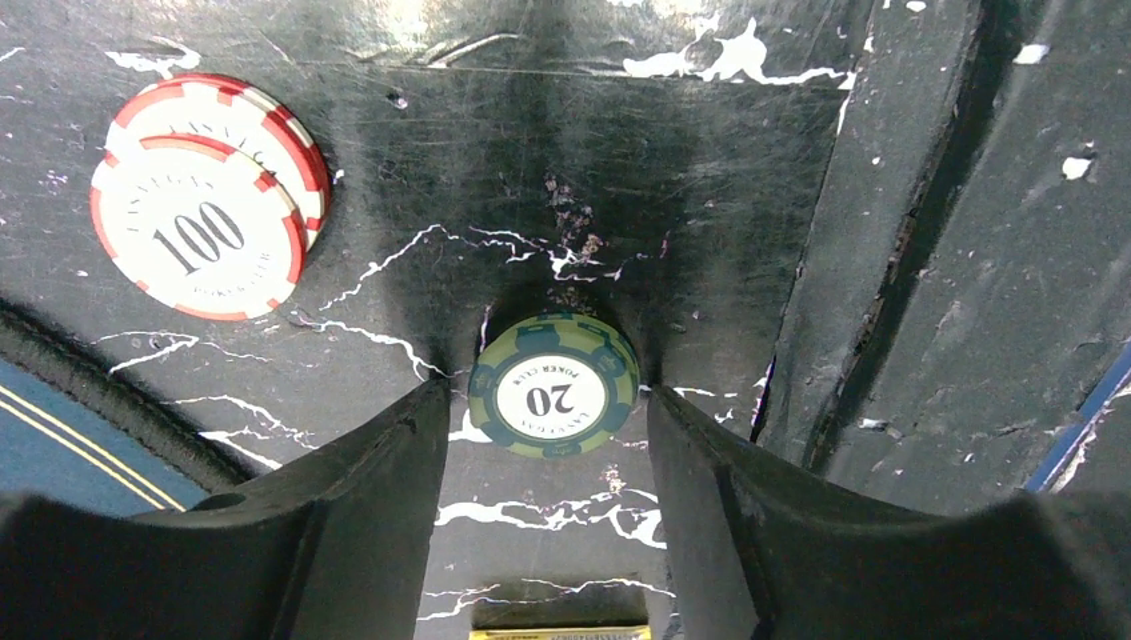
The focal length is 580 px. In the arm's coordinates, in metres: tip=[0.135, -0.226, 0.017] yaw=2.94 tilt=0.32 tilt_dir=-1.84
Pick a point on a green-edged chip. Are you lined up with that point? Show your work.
Green-edged chip: at (555, 374)
Where the gripper would land: (545, 393)
Error right in the picture ≈ 0.002 m
Error up in the picture ≈ 0.016 m
Picture right, in the arm's axes = (cos(yaw), sin(yaw)) = (cos(2.94), sin(2.94)) = (-0.980, 0.200)
Picture up, in the arm's axes = (-sin(yaw), cos(yaw)) = (-0.200, -0.980)
Move = error right × picture right + error up × picture up = 0.002 × (-0.980, 0.200) + 0.016 × (-0.200, -0.980) = (-0.005, -0.015) m
Target = tip + move = (0.135, -0.226) + (-0.005, -0.015) = (0.130, -0.241) m
Distance to move = √((-0.005)² + (-0.015)²) = 0.016 m
Lined up (within 0.02 m)? 0.016 < 0.02, so yes
